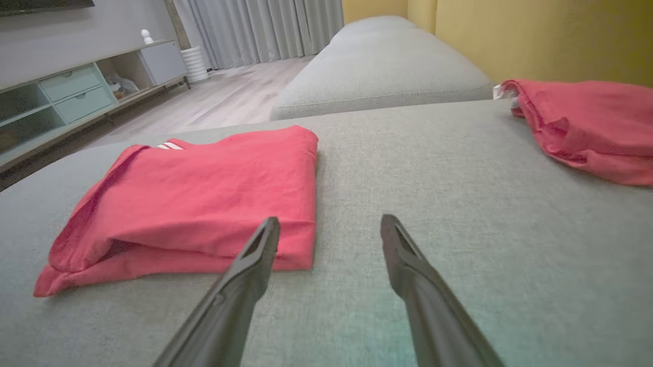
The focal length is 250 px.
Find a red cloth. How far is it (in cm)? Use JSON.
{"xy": [166, 218], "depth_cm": 17.0}
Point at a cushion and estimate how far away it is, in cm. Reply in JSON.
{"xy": [531, 232], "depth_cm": 16.3}
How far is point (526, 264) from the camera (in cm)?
14.8
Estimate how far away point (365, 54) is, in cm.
80.8
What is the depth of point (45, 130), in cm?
158.4
